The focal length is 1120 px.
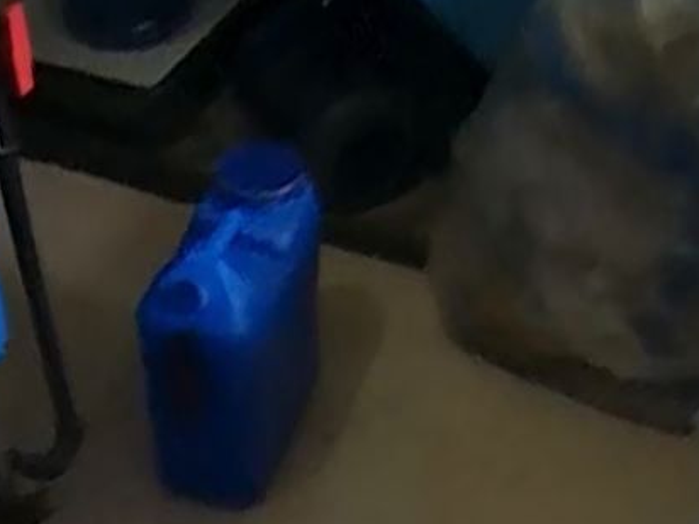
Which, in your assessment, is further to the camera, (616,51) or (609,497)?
(609,497)

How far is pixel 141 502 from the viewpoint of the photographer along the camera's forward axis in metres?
1.47

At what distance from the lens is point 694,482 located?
5.237 feet

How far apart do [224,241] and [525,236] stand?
18.47 inches

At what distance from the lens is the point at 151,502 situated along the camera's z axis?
1.48 m

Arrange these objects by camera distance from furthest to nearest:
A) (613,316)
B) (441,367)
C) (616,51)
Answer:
1. (441,367)
2. (613,316)
3. (616,51)

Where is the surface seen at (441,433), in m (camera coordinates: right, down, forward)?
(0.132, 0.244, 1.601)

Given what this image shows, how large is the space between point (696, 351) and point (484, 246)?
0.36 metres

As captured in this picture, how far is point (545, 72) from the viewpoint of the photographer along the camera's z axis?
1.42 m

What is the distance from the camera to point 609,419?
1663 mm

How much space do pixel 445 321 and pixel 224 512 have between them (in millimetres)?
445

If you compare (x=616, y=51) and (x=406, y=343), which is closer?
(x=616, y=51)

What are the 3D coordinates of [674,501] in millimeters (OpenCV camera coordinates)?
(455, 336, 1591)

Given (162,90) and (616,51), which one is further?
(162,90)

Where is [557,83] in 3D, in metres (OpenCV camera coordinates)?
(0.257, -0.220, 1.422)

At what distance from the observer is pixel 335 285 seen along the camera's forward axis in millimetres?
1688

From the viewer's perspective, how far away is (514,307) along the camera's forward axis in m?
1.65

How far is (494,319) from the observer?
1.67 m

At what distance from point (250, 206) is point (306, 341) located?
228mm

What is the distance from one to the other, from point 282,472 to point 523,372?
0.41m

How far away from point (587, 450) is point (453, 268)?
0.33 meters

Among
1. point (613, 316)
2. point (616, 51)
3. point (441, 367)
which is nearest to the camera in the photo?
point (616, 51)

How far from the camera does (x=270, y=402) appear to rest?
57.90 inches
